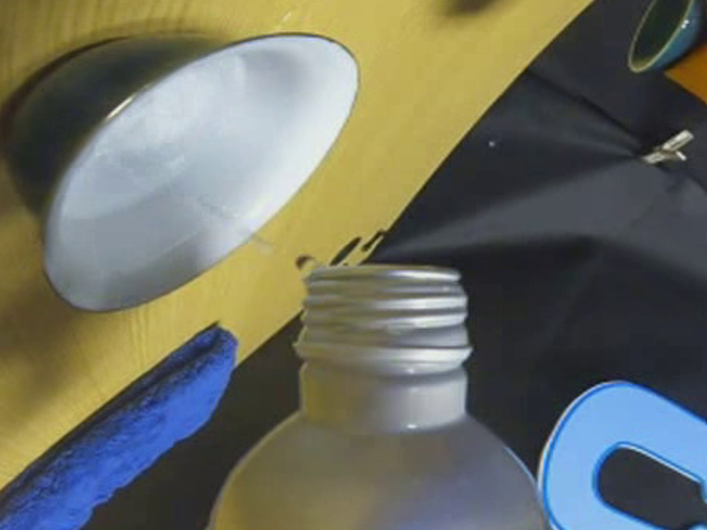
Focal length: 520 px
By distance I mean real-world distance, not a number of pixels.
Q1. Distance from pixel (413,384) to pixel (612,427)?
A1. 540 millimetres

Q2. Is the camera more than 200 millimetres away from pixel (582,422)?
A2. yes

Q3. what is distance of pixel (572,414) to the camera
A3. 506 millimetres

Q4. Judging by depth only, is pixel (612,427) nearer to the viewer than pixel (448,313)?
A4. no

